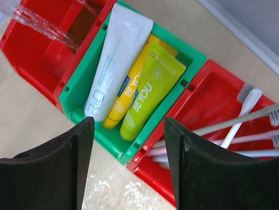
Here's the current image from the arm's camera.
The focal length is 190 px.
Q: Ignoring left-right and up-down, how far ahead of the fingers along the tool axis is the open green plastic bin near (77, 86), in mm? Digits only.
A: 81
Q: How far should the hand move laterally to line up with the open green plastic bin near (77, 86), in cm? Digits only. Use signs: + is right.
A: -6.6
